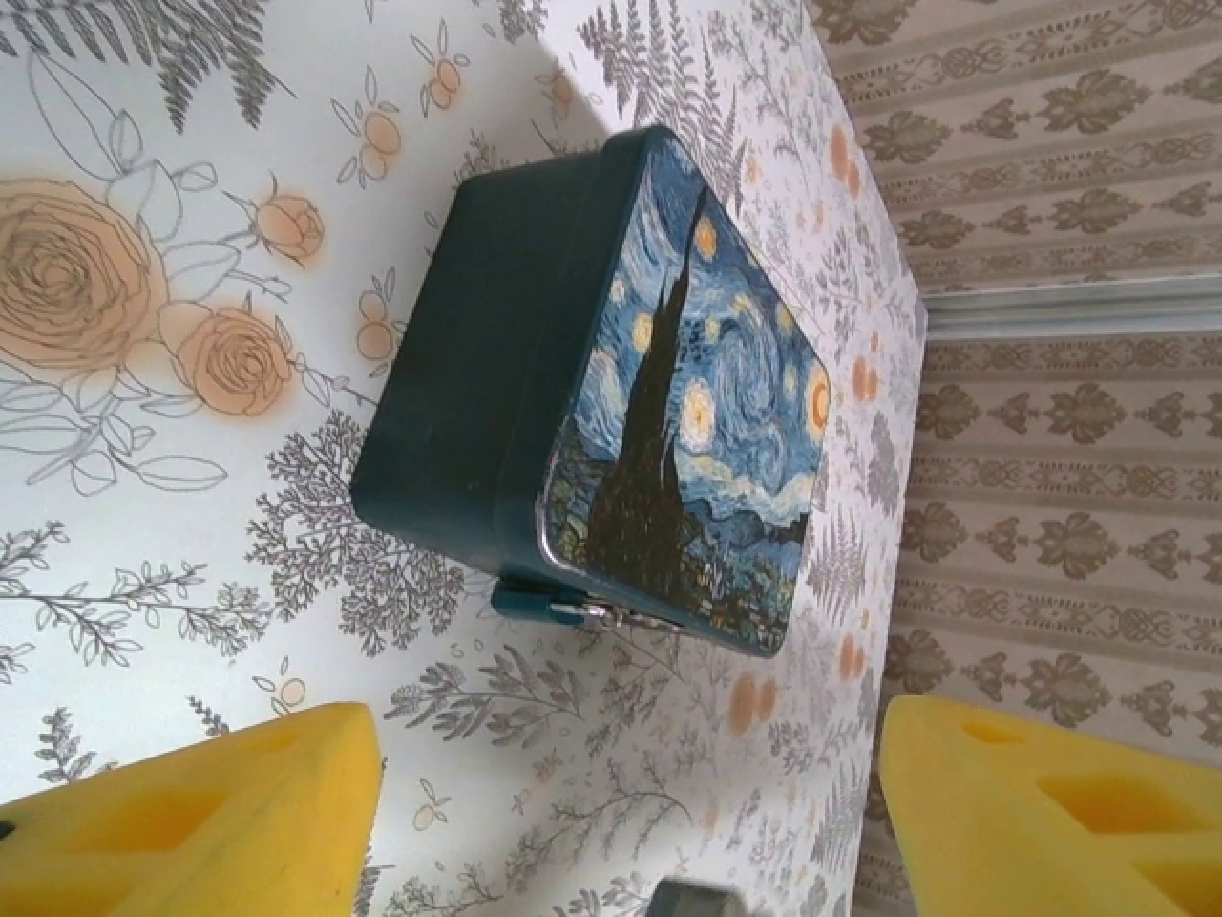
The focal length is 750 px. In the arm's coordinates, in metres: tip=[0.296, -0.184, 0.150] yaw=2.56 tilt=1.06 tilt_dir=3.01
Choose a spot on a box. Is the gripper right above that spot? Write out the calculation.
Box: at (575, 383)
Going straight down, the gripper lands at: (123, 600)
Offset right in the picture ≈ 0.070 m
Offset up in the picture ≈ 0.048 m
Picture right, in the arm's axes = (cos(yaw), sin(yaw)) = (cos(2.56), sin(2.56)) = (-0.836, 0.549)
Picture up, in the arm's axes = (-sin(yaw), cos(yaw)) = (-0.549, -0.836)
Move = offset right × picture right + offset up × picture up = 0.070 × (-0.836, 0.549) + 0.048 × (-0.549, -0.836) = (-0.085, -0.002) m
Goal = tip + move = (0.296, -0.184) + (-0.085, -0.002) = (0.211, -0.186) m
Distance to move = √((-0.085)² + (-0.002)²) = 0.085 m
Lined up (within 0.02 m)? 0.085 ≥ 0.02, so no
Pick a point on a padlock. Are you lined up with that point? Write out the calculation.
Padlock: at (550, 602)
Going straight down, the gripper lands at: (123, 600)
Offset right in the picture ≈ 0.120 m
Offset up in the picture ≈ -0.024 m
Picture right, in the arm's axes = (cos(yaw), sin(yaw)) = (cos(2.56), sin(2.56)) = (-0.836, 0.549)
Picture up, in the arm's axes = (-sin(yaw), cos(yaw)) = (-0.549, -0.836)
Move = offset right × picture right + offset up × picture up = 0.120 × (-0.836, 0.549) + (-0.024) × (-0.549, -0.836) = (-0.087, 0.086) m
Goal = tip + move = (0.296, -0.184) + (-0.087, 0.086) = (0.209, -0.098) m
Distance to move = √((-0.087)² + 0.086²) = 0.122 m
Lined up (within 0.02 m)? 0.122 ≥ 0.02, so no
